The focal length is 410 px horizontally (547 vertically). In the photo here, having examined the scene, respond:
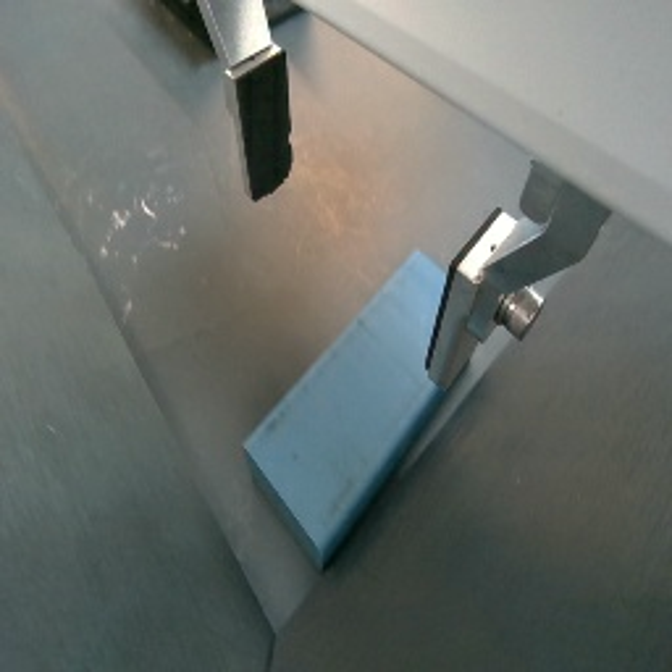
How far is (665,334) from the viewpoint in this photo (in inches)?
5.12

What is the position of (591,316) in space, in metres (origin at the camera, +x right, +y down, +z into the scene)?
(0.105, -0.006, 0.162)

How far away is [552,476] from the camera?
115mm

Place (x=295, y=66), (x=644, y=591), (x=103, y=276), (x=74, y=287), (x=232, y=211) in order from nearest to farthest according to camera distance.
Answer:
(x=644, y=591), (x=74, y=287), (x=103, y=276), (x=232, y=211), (x=295, y=66)

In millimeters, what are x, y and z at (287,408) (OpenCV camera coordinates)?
(-15, 20, 151)

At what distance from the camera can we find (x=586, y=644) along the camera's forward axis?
0.080 metres

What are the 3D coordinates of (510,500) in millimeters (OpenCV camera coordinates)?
(53, 36, 118)

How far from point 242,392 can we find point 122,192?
126 mm

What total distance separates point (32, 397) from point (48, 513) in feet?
0.116

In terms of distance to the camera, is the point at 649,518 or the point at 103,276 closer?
the point at 649,518

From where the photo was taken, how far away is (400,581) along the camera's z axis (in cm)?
12.0

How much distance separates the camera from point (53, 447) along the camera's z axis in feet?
0.417

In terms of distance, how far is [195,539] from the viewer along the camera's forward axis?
5.42 inches

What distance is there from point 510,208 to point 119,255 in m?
0.216

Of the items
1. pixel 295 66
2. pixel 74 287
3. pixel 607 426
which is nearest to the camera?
pixel 607 426

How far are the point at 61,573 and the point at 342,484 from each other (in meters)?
0.082

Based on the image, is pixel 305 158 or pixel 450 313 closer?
pixel 450 313

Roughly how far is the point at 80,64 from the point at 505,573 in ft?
1.136

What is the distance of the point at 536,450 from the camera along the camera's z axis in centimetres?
12.6

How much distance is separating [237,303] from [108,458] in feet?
0.273

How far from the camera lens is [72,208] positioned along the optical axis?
0.229m

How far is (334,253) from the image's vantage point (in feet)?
0.713

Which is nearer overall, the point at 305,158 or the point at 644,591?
the point at 644,591
